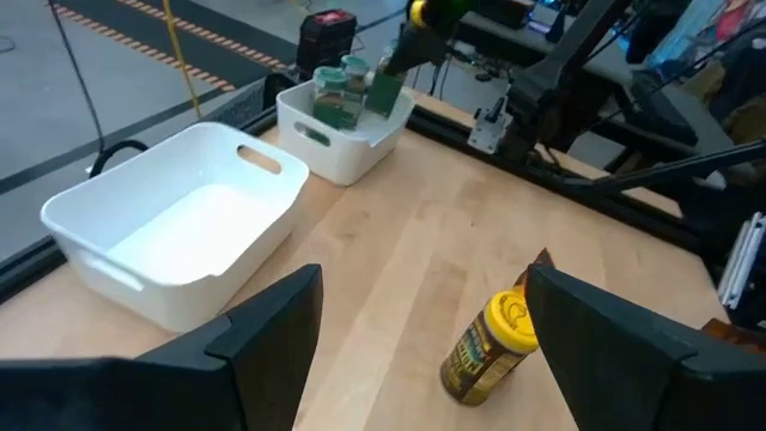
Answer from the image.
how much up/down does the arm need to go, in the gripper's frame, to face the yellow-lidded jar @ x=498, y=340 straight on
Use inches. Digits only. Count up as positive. -5.0
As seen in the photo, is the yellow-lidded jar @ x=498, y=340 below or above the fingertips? below
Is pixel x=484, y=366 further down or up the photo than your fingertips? down
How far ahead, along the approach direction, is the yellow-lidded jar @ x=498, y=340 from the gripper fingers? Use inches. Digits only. 5.7
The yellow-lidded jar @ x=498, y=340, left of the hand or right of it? right
